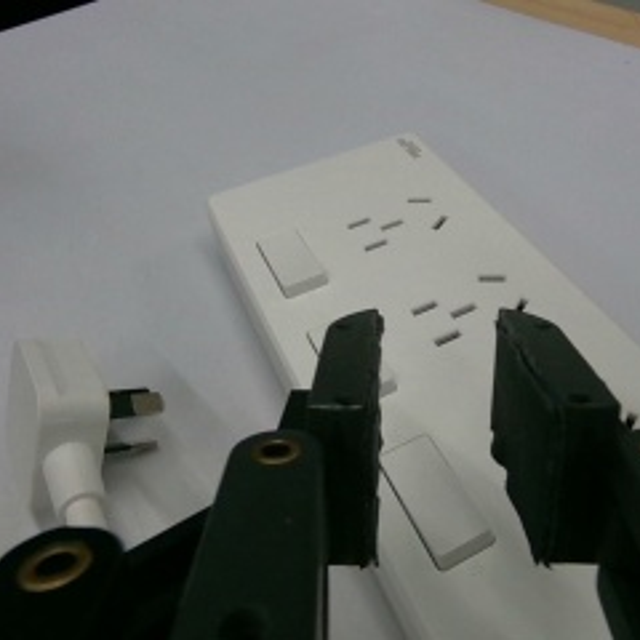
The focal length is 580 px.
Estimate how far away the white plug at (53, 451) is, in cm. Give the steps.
Real size ≈ 3.5 cm
Edge pixels: (30, 501), (93, 366)
Apparent size = √((93 - 30)² + (501 - 366)²) = 149 px
Depth = focal length × real size / apparent size = 580 × 3.5 / 149 = 13.6 cm
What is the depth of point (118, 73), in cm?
33.1
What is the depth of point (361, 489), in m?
0.074
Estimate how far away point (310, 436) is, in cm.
7.2
